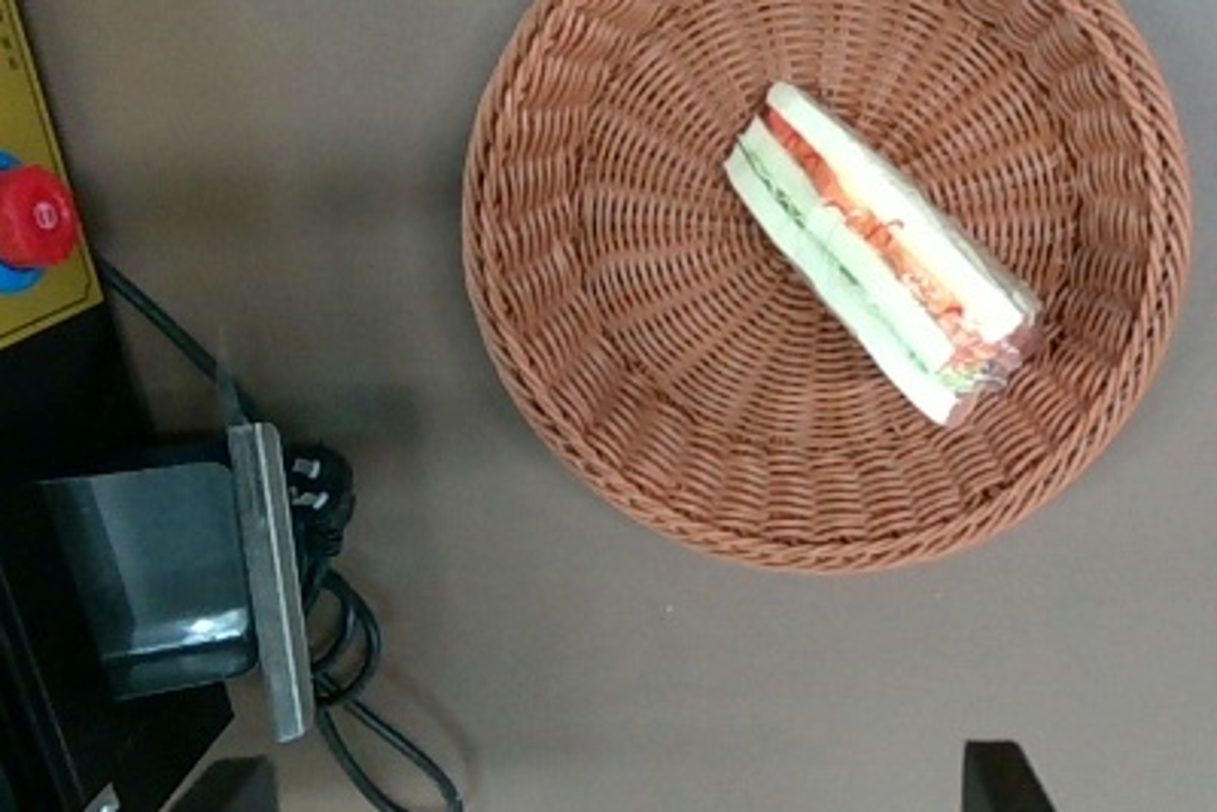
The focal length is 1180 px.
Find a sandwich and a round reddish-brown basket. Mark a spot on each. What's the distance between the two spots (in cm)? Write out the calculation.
Sandwich: pixel (877, 256), depth ≈ 43.8 cm
Round reddish-brown basket: pixel (628, 375), depth ≈ 53.9 cm
Offset across the image ≈ 11.6 cm
Depth offset = 53.9 − 43.8 = 10.1 cm
Straight-line distance = √(offset across the image² + depth offset²) = √(11.6² + 10.1²) = 15.4 cm
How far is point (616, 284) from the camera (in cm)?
53.0
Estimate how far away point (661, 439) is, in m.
0.536
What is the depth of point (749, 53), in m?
0.495
